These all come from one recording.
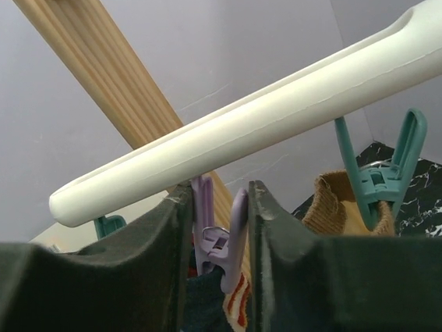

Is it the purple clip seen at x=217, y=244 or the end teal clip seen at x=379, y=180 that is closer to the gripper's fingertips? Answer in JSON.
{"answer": "purple clip"}

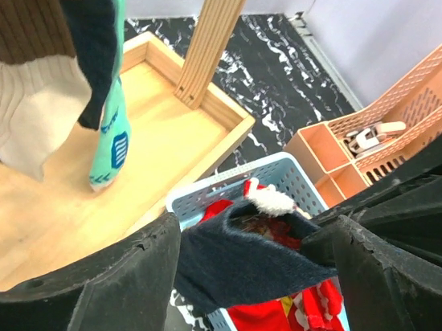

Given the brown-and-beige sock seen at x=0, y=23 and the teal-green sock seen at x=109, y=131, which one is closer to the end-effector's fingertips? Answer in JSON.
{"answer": "brown-and-beige sock"}

